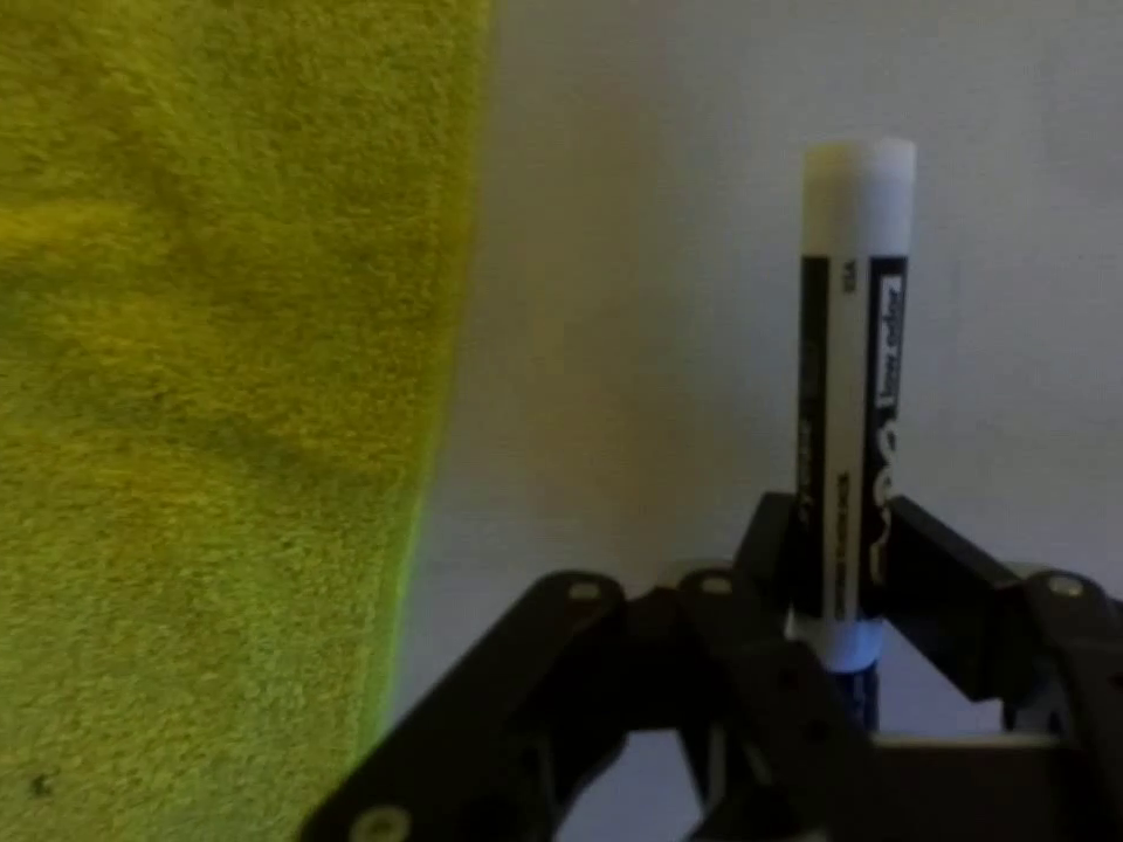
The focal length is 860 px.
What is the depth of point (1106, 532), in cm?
18.6
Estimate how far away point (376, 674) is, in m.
0.205
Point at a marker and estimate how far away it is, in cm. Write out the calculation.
Location: (860, 173)
Edge pixels: (798, 430), (894, 434)
Size in the image = sqrt((894 - 798)^2 + (434 - 430)^2) = 96 px
Actual size: about 1.6 cm
Depth = focal length * actual size / size in the image = 860 * 1.6 / 96 = 14.3 cm
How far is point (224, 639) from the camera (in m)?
0.201
